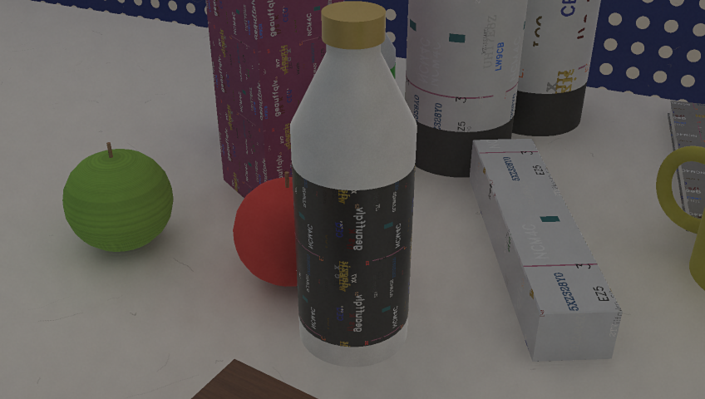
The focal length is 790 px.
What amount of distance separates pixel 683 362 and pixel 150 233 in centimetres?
33.4

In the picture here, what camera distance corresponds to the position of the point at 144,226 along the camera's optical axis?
50.8 cm

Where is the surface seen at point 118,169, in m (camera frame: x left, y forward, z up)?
(0.149, 0.503, 0.019)

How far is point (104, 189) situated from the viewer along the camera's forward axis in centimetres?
49.5

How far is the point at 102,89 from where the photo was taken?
0.77 m

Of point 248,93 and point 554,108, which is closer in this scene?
point 248,93

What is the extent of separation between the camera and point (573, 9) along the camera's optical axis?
2.041 feet

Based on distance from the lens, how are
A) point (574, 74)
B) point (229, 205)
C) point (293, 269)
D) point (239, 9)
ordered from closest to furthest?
point (293, 269), point (239, 9), point (229, 205), point (574, 74)

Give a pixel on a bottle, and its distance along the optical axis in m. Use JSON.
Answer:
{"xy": [353, 194], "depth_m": 0.381}

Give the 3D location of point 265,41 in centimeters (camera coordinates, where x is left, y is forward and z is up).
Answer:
(5.5, 49.8, 10.0)

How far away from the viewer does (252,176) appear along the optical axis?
0.57 meters

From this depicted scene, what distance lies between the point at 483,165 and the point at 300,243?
19.7cm

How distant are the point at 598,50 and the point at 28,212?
0.62 m

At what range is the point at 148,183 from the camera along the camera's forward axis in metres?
0.51

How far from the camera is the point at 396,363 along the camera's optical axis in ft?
1.45

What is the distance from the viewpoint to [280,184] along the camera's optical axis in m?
0.48

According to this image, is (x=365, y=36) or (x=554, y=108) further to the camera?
(x=554, y=108)

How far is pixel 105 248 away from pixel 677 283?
37.1cm
